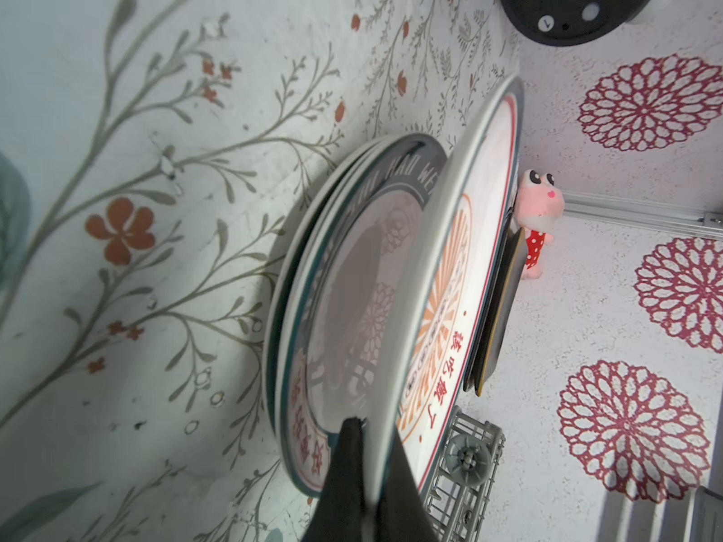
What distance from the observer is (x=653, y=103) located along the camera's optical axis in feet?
1.412

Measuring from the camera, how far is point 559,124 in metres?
0.526

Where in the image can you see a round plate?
[455, 263]

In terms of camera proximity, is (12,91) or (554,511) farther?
(554,511)

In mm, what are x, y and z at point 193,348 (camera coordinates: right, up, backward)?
(-59, -26, -110)

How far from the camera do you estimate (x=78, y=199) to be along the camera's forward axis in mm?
75

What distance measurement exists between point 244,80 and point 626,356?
2.419 feet

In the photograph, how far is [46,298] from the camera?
0.075 metres

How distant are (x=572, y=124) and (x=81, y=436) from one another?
0.683 metres

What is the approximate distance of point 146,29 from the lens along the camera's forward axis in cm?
7.7

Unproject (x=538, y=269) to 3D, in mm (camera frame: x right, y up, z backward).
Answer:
(389, 4, -654)

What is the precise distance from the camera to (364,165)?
0.375ft

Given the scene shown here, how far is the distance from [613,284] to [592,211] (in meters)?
0.154

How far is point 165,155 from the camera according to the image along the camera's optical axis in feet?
0.288

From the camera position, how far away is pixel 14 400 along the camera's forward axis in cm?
7.6

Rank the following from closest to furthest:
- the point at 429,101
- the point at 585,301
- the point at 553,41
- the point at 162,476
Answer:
the point at 162,476 → the point at 429,101 → the point at 553,41 → the point at 585,301

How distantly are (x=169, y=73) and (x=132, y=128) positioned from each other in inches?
0.69

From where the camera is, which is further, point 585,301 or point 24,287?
point 585,301
